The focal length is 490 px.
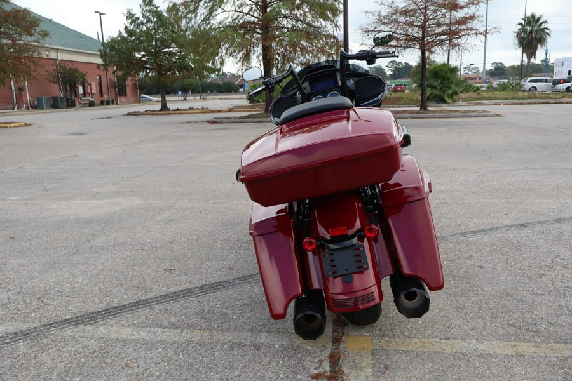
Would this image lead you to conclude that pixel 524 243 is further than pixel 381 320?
Yes

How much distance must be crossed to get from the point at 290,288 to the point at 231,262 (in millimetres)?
1664

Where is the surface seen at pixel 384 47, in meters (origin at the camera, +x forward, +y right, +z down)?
(21.03, 4.25, -6.14)

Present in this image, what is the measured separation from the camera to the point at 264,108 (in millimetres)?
30703

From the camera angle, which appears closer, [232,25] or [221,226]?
[221,226]

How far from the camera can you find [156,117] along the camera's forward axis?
26953 mm

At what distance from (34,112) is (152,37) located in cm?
1494

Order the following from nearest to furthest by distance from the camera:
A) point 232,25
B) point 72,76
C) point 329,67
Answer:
point 329,67, point 232,25, point 72,76

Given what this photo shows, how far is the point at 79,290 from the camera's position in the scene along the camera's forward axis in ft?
11.5

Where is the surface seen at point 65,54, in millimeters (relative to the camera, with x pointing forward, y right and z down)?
(50062, -22562, -13967)

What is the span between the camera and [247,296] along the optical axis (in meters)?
3.32

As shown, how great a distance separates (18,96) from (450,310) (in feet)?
161

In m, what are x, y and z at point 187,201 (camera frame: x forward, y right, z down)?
(6.18, -1.24, 0.14)

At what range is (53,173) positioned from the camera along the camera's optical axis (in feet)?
28.2

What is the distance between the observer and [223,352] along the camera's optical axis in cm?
259

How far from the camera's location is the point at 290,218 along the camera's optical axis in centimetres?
254

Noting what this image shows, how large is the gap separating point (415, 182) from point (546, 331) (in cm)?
110

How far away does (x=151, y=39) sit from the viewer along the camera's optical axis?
95.6ft

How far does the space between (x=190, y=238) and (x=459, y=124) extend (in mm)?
13647

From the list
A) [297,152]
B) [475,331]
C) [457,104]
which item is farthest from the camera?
[457,104]

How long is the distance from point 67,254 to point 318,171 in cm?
309

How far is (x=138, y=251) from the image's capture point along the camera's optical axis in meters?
4.35

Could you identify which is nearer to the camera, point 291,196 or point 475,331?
point 291,196
